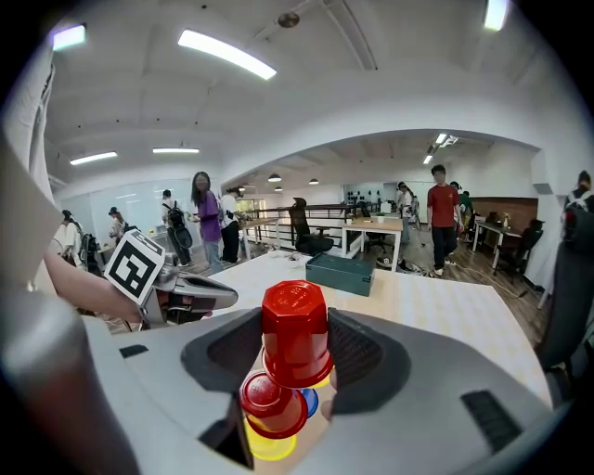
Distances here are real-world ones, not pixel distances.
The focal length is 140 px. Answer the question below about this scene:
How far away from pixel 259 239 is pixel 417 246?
3.960 m

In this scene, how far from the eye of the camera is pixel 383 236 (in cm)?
264.4

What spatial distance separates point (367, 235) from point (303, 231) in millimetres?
1586

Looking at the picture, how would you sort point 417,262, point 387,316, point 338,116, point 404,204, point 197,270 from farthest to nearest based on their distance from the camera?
point 404,204 > point 197,270 > point 417,262 > point 338,116 > point 387,316

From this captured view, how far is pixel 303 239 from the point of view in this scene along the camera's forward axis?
2.069 m

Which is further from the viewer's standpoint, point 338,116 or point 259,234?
point 259,234

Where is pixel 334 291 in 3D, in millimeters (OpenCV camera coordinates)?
(129, 173, 464)

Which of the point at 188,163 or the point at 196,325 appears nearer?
the point at 196,325

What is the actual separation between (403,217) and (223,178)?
5.348m

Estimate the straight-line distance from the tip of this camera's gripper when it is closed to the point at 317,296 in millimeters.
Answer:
25

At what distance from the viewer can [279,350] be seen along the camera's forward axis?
0.101 m

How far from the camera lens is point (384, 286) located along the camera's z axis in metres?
0.455

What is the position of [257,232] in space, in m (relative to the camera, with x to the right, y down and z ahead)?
(-1.077, -0.262, 3.685)

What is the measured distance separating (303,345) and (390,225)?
1.938 meters

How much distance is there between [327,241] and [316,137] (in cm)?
180.7

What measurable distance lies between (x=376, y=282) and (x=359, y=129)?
226.6 centimetres

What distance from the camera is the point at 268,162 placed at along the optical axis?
2900 mm

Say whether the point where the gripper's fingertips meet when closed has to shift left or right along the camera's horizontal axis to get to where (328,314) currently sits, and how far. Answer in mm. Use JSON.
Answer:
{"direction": "right", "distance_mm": 31}

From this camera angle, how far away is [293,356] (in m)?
0.101

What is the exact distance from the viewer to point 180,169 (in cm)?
309.9

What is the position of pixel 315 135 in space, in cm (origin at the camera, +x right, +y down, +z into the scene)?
(30.7, -185.6, 209.0)

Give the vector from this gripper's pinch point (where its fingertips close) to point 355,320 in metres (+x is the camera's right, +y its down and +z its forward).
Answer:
(0.045, -0.001, -0.025)

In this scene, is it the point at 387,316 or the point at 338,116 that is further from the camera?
the point at 338,116

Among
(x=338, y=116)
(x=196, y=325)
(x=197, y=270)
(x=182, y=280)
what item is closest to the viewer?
(x=196, y=325)

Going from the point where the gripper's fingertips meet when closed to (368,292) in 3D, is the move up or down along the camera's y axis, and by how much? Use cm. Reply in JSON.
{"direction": "down", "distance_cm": 11.0}

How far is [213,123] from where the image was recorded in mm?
2637

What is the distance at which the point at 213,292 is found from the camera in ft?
0.614
